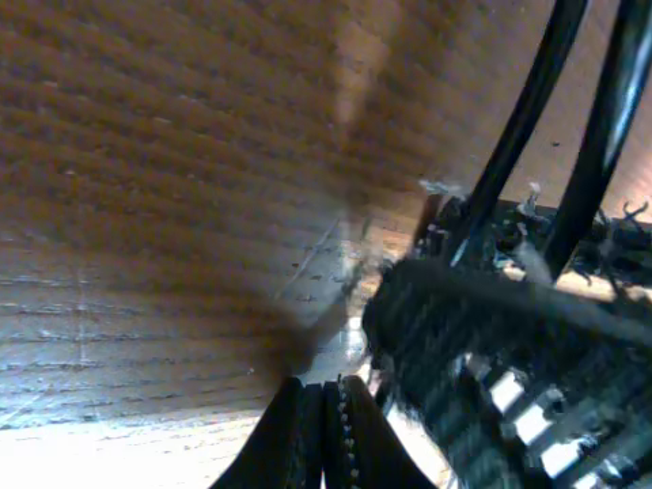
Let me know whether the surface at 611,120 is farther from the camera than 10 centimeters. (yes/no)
No.
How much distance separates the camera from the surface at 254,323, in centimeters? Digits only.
8
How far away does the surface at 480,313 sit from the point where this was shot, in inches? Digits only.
2
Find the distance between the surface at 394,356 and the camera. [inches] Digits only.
3
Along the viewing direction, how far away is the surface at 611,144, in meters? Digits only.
0.06
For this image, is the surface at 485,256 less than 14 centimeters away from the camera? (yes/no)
Yes.
